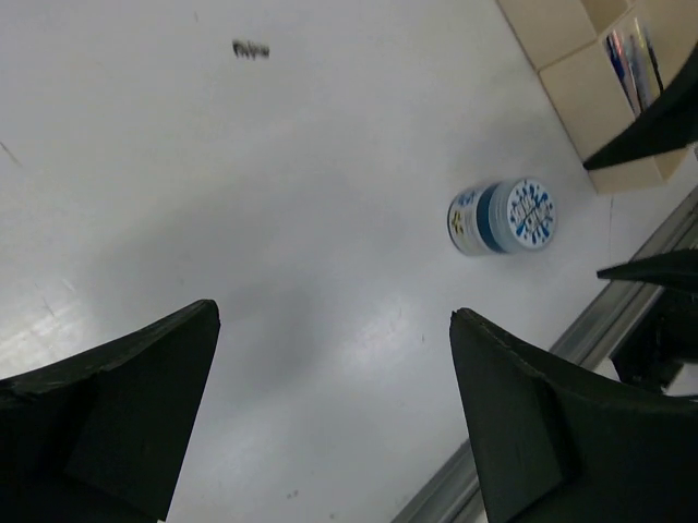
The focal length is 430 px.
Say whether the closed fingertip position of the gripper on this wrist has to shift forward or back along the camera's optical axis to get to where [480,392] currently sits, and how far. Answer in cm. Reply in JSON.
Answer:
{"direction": "back", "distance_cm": 3.5}

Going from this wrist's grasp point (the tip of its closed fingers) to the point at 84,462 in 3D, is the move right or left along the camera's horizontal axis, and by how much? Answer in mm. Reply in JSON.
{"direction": "left", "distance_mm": 42}

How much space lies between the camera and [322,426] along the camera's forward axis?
1.092 ft

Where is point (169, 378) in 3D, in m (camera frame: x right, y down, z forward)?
(-0.047, 0.030, 0.112)

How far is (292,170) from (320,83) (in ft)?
0.26

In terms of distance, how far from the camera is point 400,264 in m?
0.37

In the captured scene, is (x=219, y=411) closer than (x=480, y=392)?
No

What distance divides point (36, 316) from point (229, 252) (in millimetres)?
121

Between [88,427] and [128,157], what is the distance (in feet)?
0.80

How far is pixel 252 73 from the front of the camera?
319mm

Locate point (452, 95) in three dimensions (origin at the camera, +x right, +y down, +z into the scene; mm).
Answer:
(99, -163, 408)

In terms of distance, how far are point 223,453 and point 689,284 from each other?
0.34 meters

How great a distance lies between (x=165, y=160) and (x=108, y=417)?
24.1 centimetres

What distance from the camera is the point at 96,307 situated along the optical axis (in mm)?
266

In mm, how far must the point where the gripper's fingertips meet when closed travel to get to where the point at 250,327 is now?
176

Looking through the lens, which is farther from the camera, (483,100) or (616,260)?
(616,260)

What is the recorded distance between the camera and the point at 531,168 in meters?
0.46

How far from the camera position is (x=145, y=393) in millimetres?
100

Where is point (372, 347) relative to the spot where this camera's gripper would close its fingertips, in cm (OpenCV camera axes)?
(2.5, 5.1, 20.7)

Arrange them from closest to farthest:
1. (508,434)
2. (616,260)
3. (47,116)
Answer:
(508,434) < (47,116) < (616,260)

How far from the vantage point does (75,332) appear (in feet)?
0.86

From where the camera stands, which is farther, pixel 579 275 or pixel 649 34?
pixel 649 34

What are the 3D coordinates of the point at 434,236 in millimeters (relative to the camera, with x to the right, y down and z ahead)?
(78, -26, 391)

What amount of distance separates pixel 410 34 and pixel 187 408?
380 millimetres

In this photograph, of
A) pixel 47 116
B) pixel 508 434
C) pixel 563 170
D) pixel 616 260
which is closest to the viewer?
pixel 508 434

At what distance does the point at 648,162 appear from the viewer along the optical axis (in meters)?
0.44

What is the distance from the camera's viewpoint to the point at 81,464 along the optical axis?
0.249 ft
